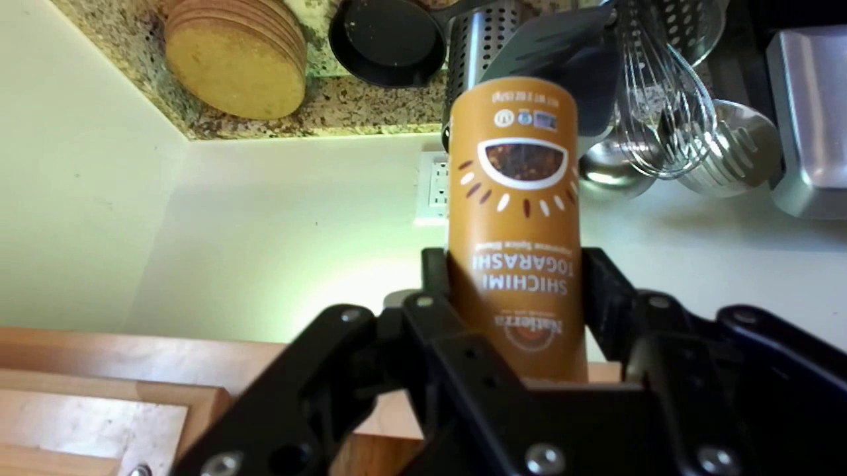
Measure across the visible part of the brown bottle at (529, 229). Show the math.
Actual size ≈ 4.2 cm
Endpoints: (448, 233), (578, 228)
Size in the image = √((578 - 448)² + (233 - 228)²) = 130 px
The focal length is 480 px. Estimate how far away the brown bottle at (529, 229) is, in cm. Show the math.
Distance = focal length · actual size / size in the image = 480 · 4.2 / 130 = 15.5 cm
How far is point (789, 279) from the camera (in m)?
0.53
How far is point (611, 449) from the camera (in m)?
0.08
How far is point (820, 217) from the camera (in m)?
0.45
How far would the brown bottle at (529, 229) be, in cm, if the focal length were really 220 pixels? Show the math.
Distance = focal length · actual size / size in the image = 220 · 4.2 / 130 = 7.1 cm
